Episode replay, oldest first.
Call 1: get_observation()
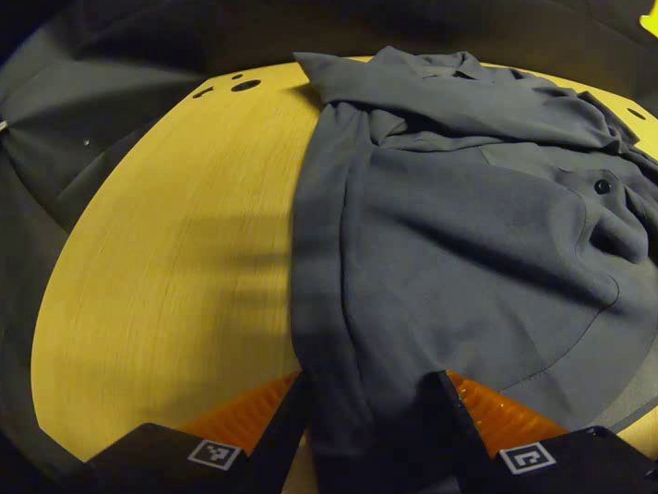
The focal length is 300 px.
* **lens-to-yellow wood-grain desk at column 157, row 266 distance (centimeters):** 20.2
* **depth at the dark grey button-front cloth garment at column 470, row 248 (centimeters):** 16.1
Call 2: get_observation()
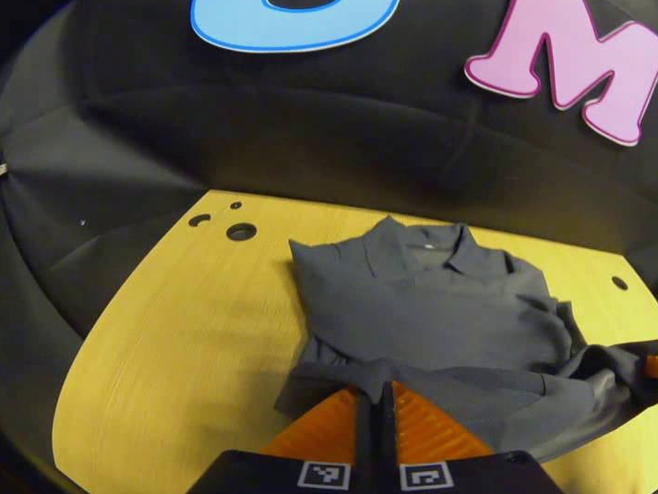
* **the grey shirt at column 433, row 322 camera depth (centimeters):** 34.0
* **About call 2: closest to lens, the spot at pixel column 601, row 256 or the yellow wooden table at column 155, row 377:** yellow wooden table at column 155, row 377
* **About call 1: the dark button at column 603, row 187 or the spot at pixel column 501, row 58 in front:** dark button at column 603, row 187
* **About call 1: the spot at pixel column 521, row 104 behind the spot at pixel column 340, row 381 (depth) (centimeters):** 13.9
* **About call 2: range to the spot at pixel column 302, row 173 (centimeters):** 51.0
